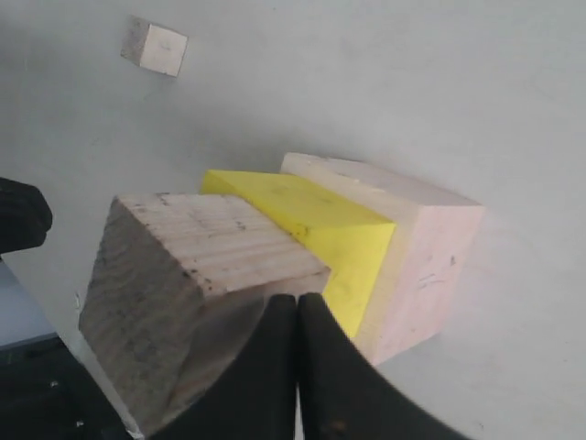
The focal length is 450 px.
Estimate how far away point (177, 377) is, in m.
0.114
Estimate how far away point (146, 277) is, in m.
0.125
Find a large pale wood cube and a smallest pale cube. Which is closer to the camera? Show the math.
Large pale wood cube: pixel (438, 222), depth: about 20.8 cm
Smallest pale cube: pixel (156, 48), depth: about 41.8 cm
Depths: 20.8 < 41.8
Closer to the camera: large pale wood cube
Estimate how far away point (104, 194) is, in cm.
53.9
